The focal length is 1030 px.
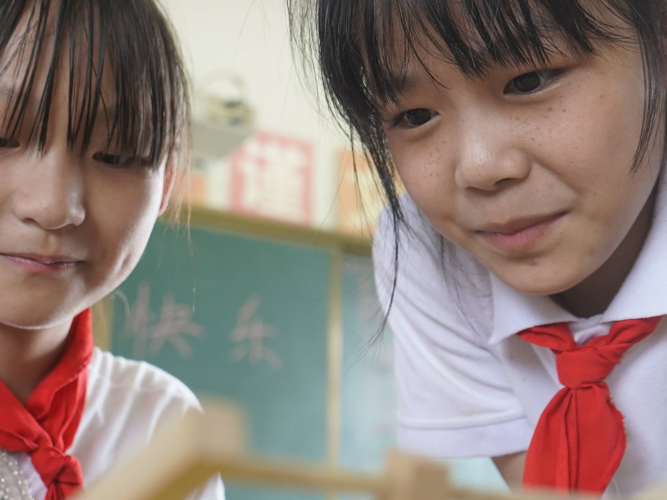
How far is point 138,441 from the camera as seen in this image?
48.5 inches

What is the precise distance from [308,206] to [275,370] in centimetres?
77

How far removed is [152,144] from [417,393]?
41 cm

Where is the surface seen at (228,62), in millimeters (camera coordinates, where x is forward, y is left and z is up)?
(4112, 419, 743)

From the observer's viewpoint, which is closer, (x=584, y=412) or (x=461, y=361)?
(x=584, y=412)

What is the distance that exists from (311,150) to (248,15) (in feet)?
2.00

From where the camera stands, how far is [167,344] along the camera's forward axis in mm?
3432

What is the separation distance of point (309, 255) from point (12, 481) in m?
2.80

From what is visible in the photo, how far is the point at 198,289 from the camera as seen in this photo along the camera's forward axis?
3.54m

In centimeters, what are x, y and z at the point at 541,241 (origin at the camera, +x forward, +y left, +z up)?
(91, -18, 1)

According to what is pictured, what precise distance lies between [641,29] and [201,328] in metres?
2.73

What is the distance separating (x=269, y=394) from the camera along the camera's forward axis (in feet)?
11.9

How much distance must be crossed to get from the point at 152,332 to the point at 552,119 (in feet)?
8.83

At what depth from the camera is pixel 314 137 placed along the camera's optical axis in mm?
4297

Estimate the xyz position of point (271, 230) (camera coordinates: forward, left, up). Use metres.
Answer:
(3.77, 0.23, 0.07)

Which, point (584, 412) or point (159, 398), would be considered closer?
point (584, 412)

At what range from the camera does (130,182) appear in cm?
106

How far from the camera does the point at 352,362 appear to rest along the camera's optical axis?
359 centimetres

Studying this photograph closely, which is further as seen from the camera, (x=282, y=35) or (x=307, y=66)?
(x=282, y=35)

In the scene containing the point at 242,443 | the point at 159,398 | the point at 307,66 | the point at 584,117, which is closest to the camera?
the point at 242,443

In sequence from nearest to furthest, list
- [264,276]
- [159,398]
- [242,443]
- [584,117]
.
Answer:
1. [242,443]
2. [584,117]
3. [159,398]
4. [264,276]

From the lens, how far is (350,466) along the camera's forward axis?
13.1 ft

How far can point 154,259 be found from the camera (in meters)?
3.45
